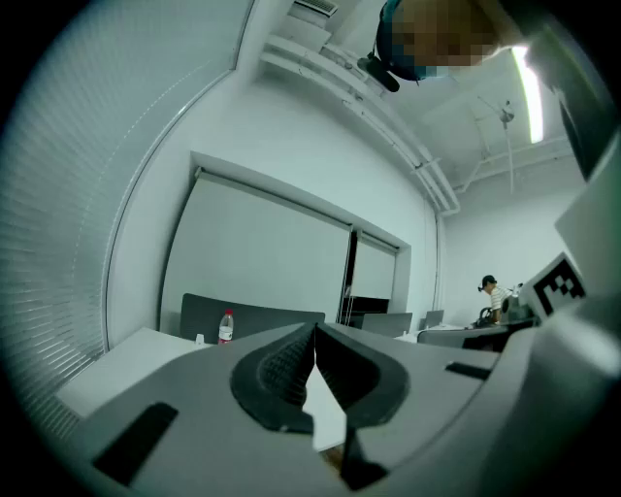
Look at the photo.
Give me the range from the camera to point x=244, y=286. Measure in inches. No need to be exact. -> Around 33 inches
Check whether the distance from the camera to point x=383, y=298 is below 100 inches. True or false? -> True
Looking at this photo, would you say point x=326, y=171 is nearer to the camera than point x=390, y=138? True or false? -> True
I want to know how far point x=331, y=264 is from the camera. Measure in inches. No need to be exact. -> Around 45 inches
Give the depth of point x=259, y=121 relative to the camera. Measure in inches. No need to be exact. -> Around 32 inches
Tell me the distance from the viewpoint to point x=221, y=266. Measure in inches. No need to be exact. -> Around 31 inches
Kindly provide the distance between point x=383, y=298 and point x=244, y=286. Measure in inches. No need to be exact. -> Around 56 inches
